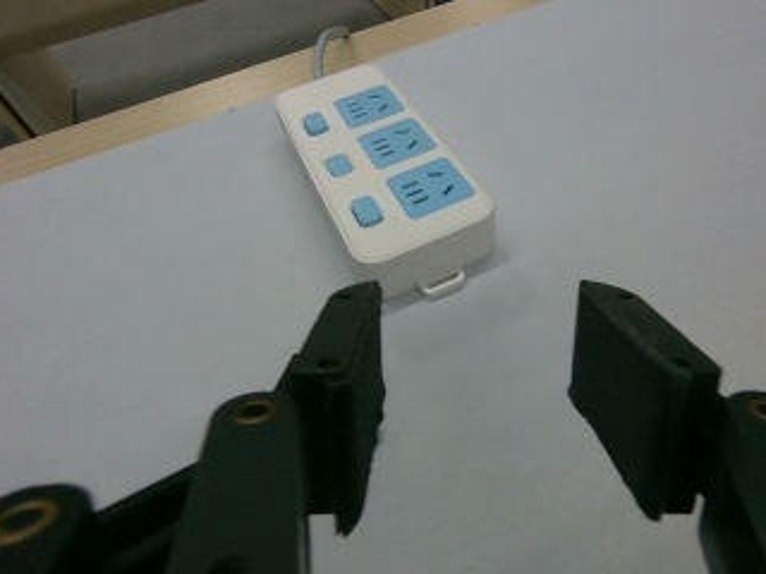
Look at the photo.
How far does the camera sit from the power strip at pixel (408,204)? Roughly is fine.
The power strip at pixel (408,204) sits about 24 centimetres away.
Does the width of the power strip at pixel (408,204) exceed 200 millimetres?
no
